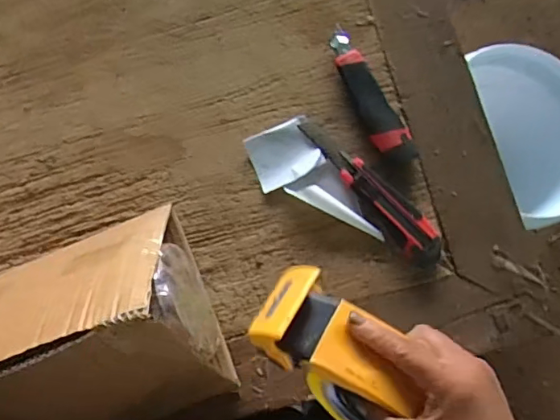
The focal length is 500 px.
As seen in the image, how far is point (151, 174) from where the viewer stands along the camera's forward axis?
0.59m

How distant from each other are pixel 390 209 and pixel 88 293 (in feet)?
1.02

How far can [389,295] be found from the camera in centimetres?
54.3

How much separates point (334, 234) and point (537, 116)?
46.2 centimetres

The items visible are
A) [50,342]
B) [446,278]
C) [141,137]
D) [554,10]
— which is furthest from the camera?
[554,10]

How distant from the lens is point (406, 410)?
1.171ft

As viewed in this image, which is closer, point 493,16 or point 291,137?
point 291,137

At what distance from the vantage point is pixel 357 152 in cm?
55.7

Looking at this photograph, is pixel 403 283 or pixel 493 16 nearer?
pixel 403 283

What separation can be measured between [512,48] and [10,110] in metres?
0.72

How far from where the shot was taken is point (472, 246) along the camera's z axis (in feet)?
1.77

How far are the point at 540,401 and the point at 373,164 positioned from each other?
81.3 centimetres

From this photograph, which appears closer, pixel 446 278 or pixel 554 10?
pixel 446 278

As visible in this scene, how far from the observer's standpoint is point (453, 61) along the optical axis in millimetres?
553

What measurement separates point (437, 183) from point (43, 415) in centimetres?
50.4

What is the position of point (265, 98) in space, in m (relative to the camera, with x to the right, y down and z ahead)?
(-0.017, -0.128, 0.580)

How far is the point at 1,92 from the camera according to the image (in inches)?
23.99

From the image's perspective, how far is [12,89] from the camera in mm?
608

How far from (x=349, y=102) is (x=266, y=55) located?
0.364 ft

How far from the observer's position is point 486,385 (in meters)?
0.34

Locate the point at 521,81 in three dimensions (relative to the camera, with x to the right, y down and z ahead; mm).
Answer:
(383, -203, 799)

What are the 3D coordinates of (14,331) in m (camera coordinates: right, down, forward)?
(-0.216, 0.099, 0.410)

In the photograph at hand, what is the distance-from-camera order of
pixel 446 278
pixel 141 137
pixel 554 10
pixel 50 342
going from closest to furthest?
pixel 50 342 → pixel 446 278 → pixel 141 137 → pixel 554 10
